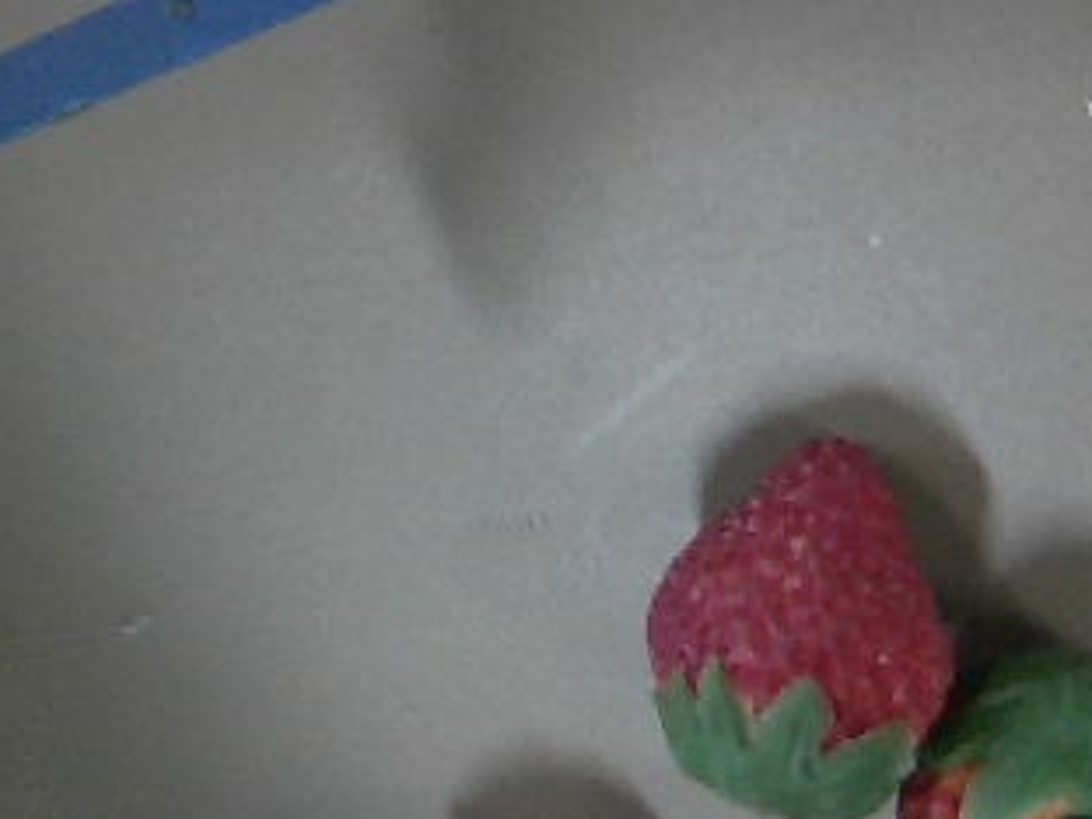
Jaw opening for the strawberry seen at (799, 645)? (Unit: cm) Around 3.1cm, I'd say.
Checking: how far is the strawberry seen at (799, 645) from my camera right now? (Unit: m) 0.164m or so.
